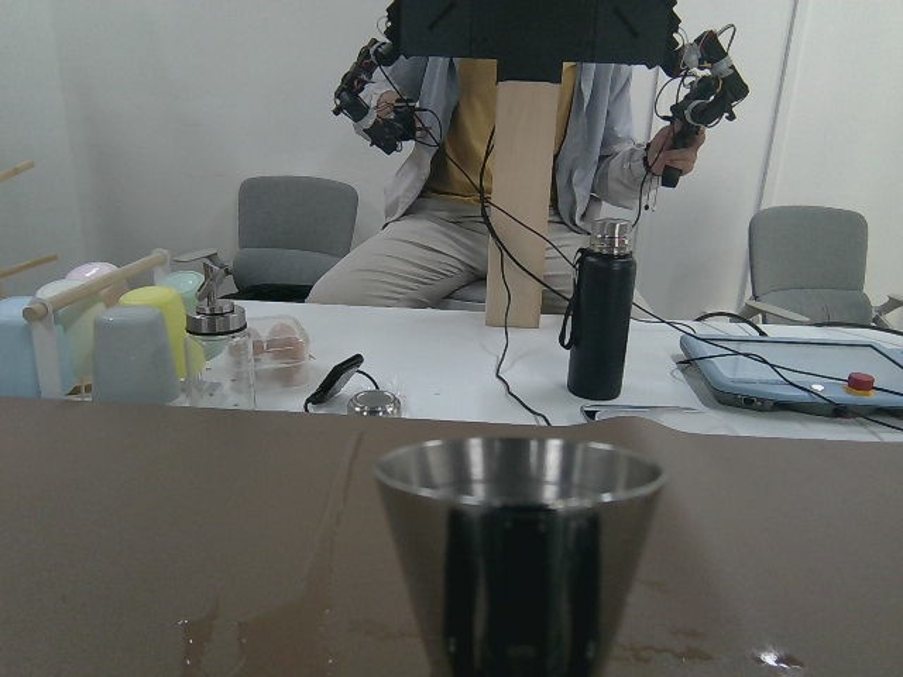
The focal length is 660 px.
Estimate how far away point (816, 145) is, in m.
2.319
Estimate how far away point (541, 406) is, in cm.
81.9
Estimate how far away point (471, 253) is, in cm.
146.5
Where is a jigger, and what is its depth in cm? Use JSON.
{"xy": [518, 535], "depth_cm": 19.5}
